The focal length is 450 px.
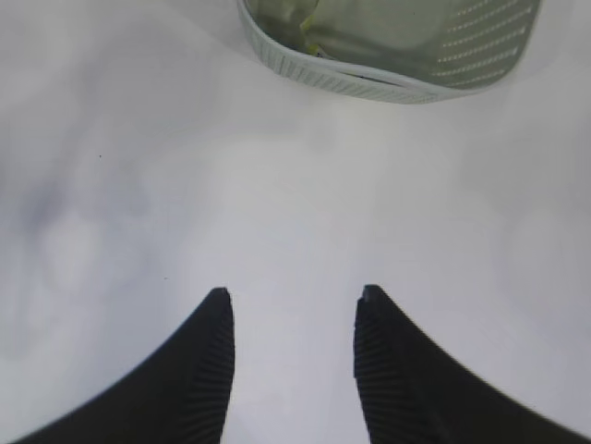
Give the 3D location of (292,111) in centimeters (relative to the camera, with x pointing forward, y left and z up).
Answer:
(30.3, 0.3, 6.3)

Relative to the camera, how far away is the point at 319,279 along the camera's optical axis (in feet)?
1.002

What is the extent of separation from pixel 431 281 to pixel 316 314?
0.275 ft

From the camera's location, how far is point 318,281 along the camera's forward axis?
30.5 centimetres

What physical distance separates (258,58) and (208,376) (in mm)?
250

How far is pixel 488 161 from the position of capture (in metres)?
0.322

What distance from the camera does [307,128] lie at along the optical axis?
0.305 metres

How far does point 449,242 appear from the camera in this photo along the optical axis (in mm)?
318

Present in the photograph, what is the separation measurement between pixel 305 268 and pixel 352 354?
0.067m

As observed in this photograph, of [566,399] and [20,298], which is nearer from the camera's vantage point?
[20,298]

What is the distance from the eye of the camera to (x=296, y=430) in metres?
0.304

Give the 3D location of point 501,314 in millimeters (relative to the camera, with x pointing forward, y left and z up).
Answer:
(324, -145, -77)

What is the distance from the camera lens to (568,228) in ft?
1.085

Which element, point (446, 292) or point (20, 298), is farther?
point (446, 292)

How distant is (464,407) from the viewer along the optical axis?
67 mm

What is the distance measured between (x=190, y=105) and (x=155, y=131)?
0.028 metres

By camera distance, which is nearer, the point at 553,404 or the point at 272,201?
the point at 272,201

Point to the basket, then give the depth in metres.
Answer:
(389, 74), 0.216 metres
